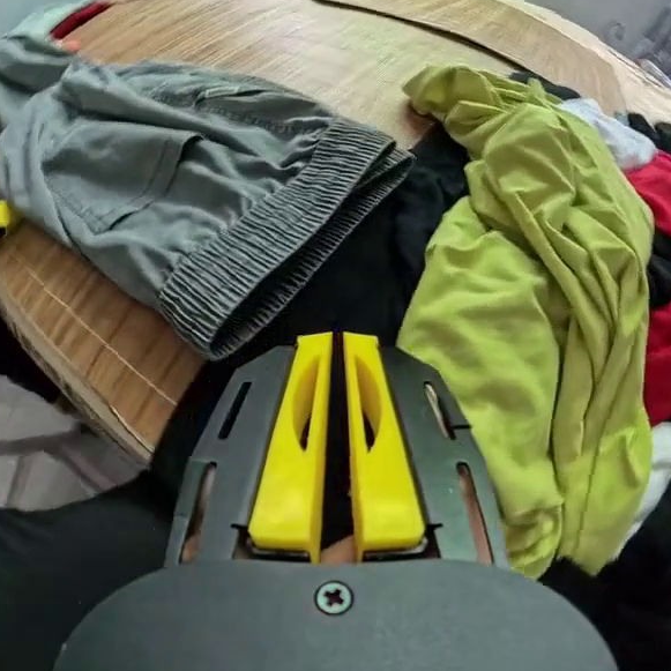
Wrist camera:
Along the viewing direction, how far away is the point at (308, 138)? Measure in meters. ~0.232 meters.
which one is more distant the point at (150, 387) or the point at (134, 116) The point at (134, 116).
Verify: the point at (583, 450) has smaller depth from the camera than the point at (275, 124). Yes.
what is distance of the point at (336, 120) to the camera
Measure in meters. ~0.228 meters.
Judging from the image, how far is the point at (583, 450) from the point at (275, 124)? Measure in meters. ~0.351 meters.
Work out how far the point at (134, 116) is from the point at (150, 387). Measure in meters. ~0.283 meters.
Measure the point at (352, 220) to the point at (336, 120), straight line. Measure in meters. ~0.090 meters.
